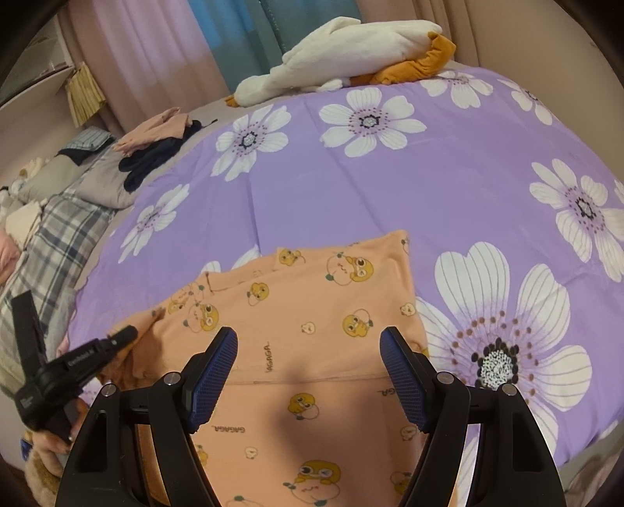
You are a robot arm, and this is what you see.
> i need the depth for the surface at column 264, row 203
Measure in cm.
37.7cm
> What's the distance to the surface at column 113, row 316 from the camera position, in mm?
337mm
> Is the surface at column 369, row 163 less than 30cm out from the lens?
no
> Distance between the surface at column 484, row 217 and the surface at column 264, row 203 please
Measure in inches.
12.8in
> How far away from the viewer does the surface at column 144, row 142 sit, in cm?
56.5cm
